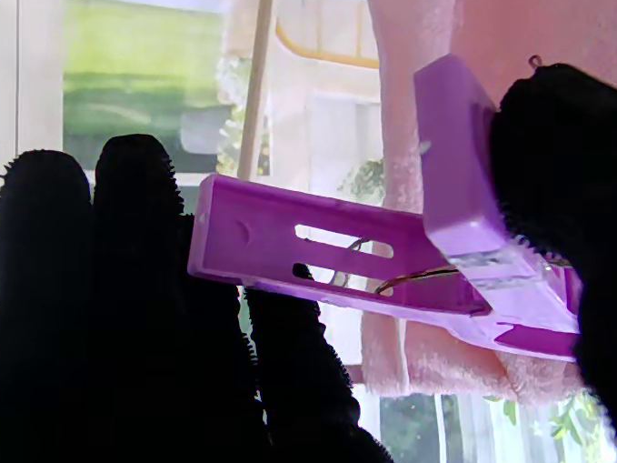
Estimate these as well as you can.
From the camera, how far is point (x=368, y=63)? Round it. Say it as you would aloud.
sixty centimetres
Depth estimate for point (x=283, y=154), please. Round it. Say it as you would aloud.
fifty-five centimetres
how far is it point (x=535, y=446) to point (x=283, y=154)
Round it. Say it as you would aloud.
fifty-one centimetres
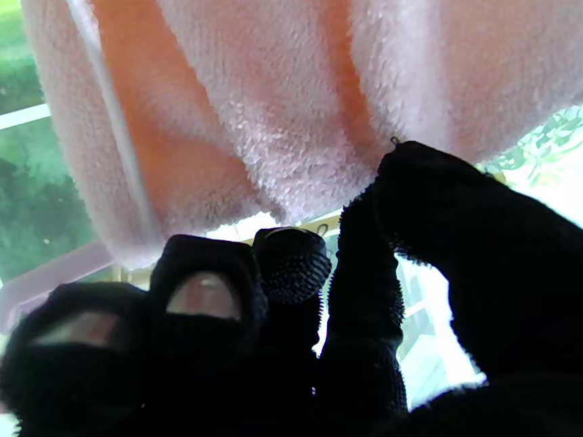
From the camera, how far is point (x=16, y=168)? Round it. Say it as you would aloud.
thirty-six centimetres
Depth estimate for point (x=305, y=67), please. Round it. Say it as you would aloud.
nine centimetres
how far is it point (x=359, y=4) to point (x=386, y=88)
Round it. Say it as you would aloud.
two centimetres
